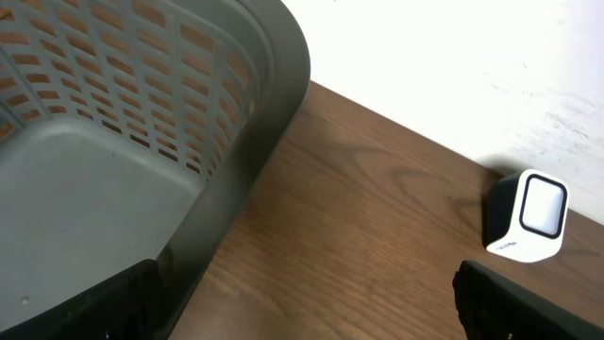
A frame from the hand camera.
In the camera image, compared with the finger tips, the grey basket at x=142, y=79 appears higher.
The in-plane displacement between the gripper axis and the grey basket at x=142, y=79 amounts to 13.6 cm to the left and 2.8 cm up.
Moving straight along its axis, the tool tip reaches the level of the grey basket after 19.2 cm.
